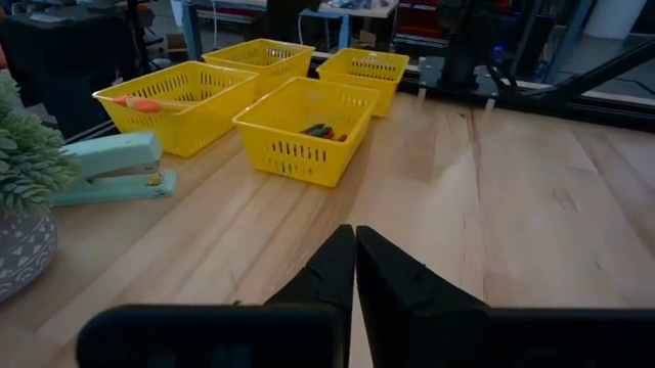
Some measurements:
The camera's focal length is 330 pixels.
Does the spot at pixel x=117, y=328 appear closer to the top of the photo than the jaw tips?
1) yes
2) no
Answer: 2) no
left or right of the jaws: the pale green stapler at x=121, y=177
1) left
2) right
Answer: 1) left
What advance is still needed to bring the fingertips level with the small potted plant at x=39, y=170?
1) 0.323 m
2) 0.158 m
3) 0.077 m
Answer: 3) 0.077 m
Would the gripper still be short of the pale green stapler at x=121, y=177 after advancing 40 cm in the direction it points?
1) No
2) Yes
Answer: 1) No
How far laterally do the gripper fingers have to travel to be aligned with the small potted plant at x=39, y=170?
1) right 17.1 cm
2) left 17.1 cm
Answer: 2) left 17.1 cm
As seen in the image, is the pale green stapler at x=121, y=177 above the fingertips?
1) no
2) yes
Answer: 2) yes
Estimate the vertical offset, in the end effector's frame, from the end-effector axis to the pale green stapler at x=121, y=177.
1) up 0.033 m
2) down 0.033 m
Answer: 2) down 0.033 m
